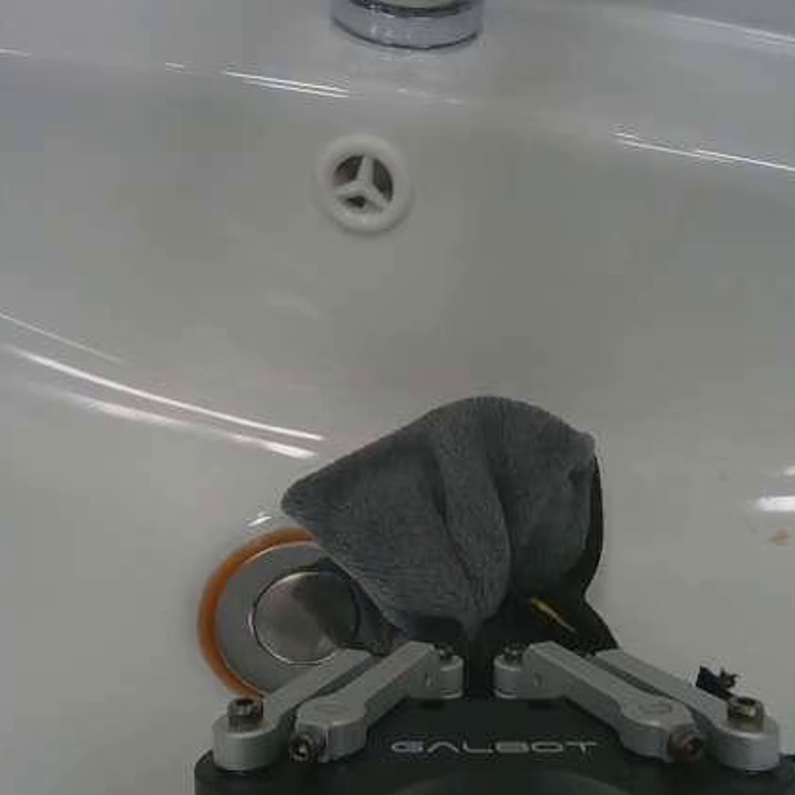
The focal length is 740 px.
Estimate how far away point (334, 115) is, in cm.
20.1
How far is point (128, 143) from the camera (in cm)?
20.8
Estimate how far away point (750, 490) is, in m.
0.23
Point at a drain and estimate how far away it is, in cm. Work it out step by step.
Pixel: (361, 172)
Opposite edges: (363, 136), (363, 231)
Apparent size = 231 − 136 = 95 px
Physical size ≈ 2.5 cm
Distance from the camera = focal length × physical size / apparent size = 740 × 2.5 / 95 = 19.5 cm
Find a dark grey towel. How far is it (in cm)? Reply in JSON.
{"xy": [450, 515], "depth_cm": 18.1}
